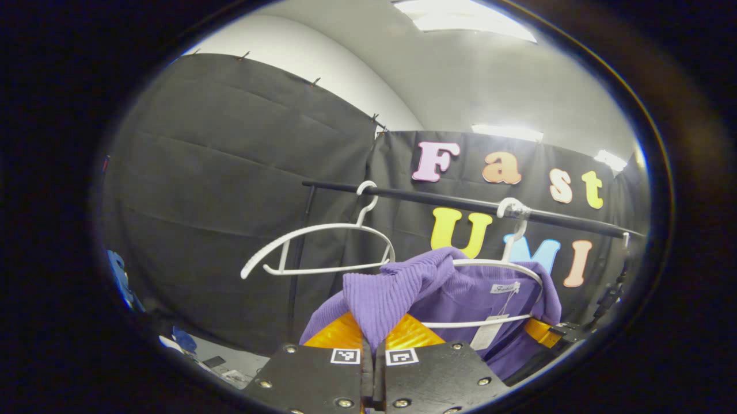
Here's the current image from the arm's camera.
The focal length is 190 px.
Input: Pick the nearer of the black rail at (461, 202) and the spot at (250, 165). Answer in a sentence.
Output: Of the black rail at (461, 202) and the spot at (250, 165), the one in front from the camera's view is the black rail at (461, 202).
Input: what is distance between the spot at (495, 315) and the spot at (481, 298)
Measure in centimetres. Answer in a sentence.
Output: The vector from the spot at (495, 315) to the spot at (481, 298) has a length of 5.6 cm.
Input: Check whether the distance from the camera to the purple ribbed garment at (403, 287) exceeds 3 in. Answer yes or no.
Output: Yes.
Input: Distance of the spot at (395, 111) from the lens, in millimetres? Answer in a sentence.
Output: The spot at (395, 111) sits 2124 mm from the camera.
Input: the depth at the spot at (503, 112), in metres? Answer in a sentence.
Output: From the viewpoint of this photo, the spot at (503, 112) is 1.810 m away.
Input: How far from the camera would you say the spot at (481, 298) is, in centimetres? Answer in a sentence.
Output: The distance from the camera to the spot at (481, 298) is 20.1 cm.
